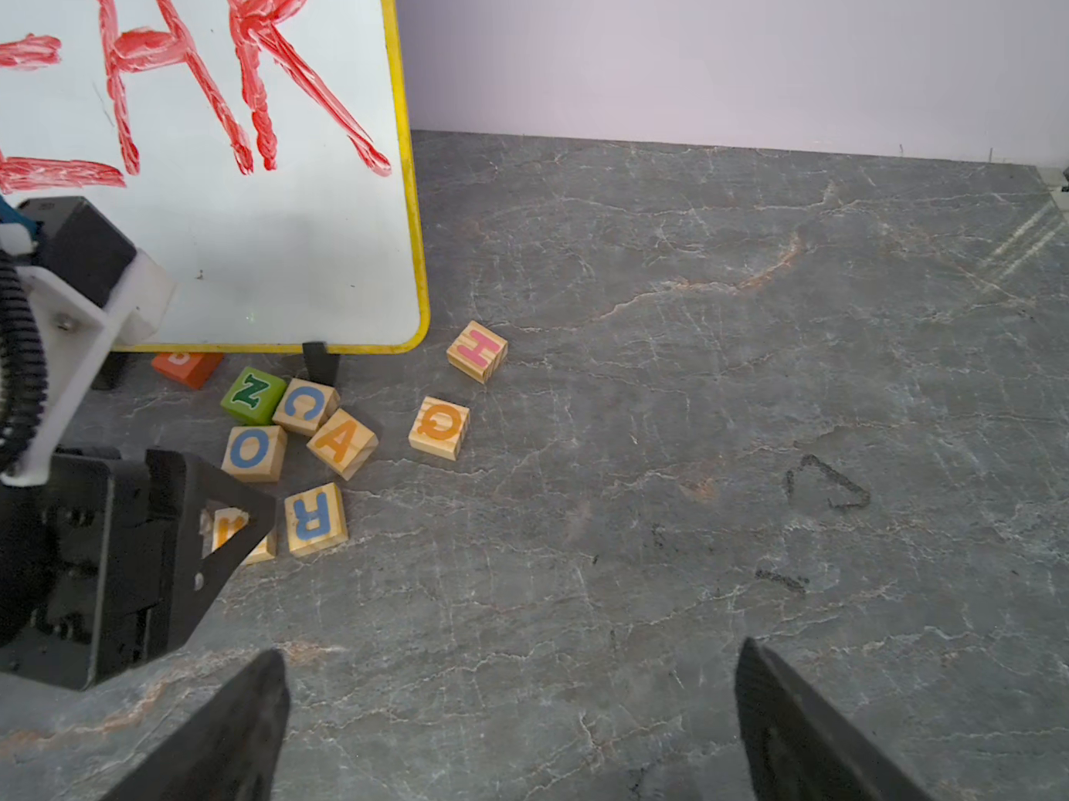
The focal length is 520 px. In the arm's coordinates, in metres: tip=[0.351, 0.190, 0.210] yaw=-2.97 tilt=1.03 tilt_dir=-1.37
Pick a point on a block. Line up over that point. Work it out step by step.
Block: at (313, 510)
Going straight down, the gripper lands at: (526, 723)
Gap right in the image ~ -0.121 m
Gap up in the image ~ 0.097 m
Image right, in the arm's axes = (cos(yaw), sin(yaw)) = (cos(-2.97), sin(-2.97)) = (-0.985, -0.171)
Image up, in the arm's axes = (-sin(yaw), cos(yaw)) = (0.171, -0.985)
Move = gap right * image right + gap up * image up = -0.121 * (-0.985, -0.171) + 0.097 * (0.171, -0.985) = (0.136, -0.075) m
New position = tip + move = (0.351, 0.190) + (0.136, -0.075) = (0.487, 0.115) m
Length of the move = sqrt(0.136**2 + (-0.075)**2) = 0.155 m
Lined up before moving (within 0.02 m)? 0.155 >= 0.02, so no
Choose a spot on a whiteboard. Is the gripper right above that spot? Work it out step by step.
Whiteboard: at (276, 217)
Going straight down, the gripper lands at: (526, 723)
Gap right in the image ~ -0.139 m
Gap up in the image ~ 0.228 m
Image right, in the arm's axes = (cos(yaw), sin(yaw)) = (cos(-2.97), sin(-2.97)) = (-0.985, -0.171)
Image up, in the arm's axes = (-sin(yaw), cos(yaw)) = (0.171, -0.985)
Move = gap right * image right + gap up * image up = -0.139 * (-0.985, -0.171) + 0.228 * (0.171, -0.985) = (0.176, -0.201) m
New position = tip + move = (0.351, 0.190) + (0.176, -0.201) = (0.527, -0.011) m
Length of the move = sqrt(0.176**2 + (-0.201)**2) = 0.267 m
Lined up (within 0.02 m)? 0.267 >= 0.02, so no
